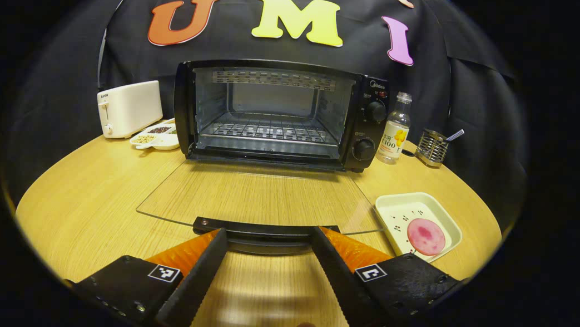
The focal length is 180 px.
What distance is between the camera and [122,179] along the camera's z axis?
0.201 metres

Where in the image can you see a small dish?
(157, 138)

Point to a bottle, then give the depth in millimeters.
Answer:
(397, 130), 335 millimeters

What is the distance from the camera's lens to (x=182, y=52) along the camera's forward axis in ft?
1.361

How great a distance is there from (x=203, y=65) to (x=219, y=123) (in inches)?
6.24

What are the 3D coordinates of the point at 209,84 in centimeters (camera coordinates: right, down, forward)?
(-14.2, -16.3, 26.8)

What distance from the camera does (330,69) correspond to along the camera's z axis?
21.0 centimetres

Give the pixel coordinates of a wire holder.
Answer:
[431,147]

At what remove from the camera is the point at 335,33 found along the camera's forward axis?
1.515 ft

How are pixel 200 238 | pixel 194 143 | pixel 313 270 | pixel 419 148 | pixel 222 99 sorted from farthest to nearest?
pixel 419 148
pixel 222 99
pixel 194 143
pixel 313 270
pixel 200 238

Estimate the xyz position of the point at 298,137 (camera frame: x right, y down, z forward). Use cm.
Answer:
(1.6, -5.3, 32.2)

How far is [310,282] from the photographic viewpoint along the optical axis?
12.8 centimetres

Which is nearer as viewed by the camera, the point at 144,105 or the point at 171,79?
the point at 144,105

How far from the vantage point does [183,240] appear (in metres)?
0.148

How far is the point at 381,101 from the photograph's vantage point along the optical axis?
231 millimetres

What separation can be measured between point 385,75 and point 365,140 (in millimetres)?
514

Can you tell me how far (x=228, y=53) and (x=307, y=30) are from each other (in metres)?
0.291

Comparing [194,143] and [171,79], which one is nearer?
[194,143]

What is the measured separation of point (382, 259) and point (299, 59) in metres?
0.623

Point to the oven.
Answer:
[282, 114]

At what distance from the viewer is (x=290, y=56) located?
1.621ft

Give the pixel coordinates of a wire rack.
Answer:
[268,131]

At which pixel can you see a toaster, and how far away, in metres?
[129,108], 0.291 metres
